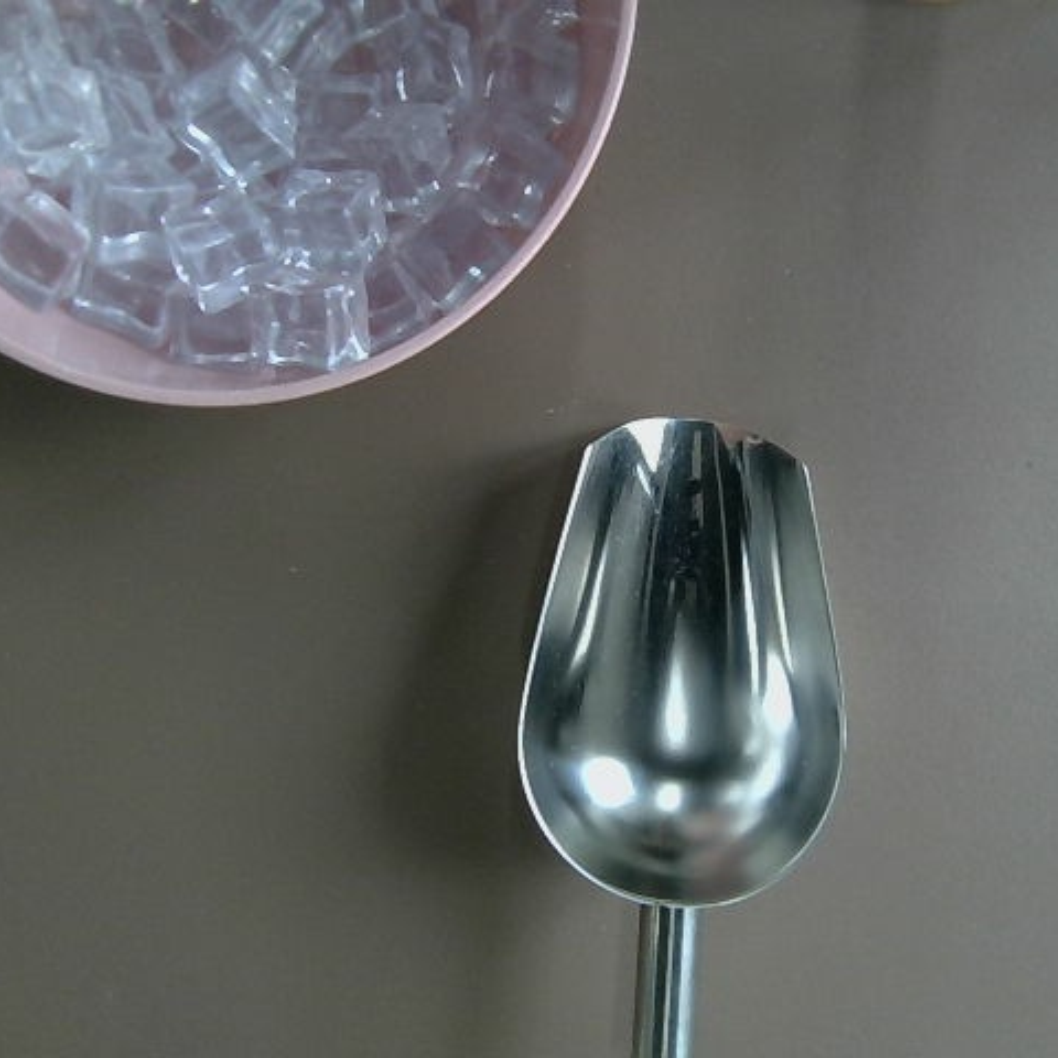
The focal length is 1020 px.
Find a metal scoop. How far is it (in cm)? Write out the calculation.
Location: (684, 699)
Edges: (521, 738), (843, 738)
Apparent size = 843 - 521 = 322 px
Physical size ≈ 9.8 cm
Distance = focal length * physical size / apparent size = 1020 * 9.8 / 322 = 31.0 cm
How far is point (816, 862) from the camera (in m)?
0.354
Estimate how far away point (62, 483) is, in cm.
33.7
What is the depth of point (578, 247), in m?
0.338
